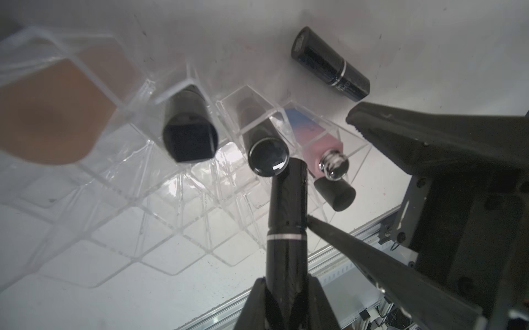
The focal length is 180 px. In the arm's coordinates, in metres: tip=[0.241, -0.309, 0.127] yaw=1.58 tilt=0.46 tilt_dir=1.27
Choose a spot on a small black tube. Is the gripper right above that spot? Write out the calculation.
Small black tube: at (313, 53)
Spot straight below the gripper: (231, 170)
Offset right in the image: about 0.070 m
Offset up in the image: about 0.088 m
Image right, in the arm's axes = (cos(yaw), sin(yaw)) = (cos(1.58), sin(1.58)) = (-0.009, 1.000)
Image up, in the arm's axes = (-sin(yaw), cos(yaw)) = (-1.000, -0.009)
Move = offset right * image right + offset up * image up = 0.070 * (-0.009, 1.000) + 0.088 * (-1.000, -0.009) = (-0.089, 0.069) m
Target = tip + move = (0.241, -0.309) + (-0.089, 0.069) = (0.152, -0.240) m
Length of the move = sqrt((-0.089)^2 + 0.069^2) = 0.113 m
Lined up (within 0.02 m)? 0.113 >= 0.02, so no
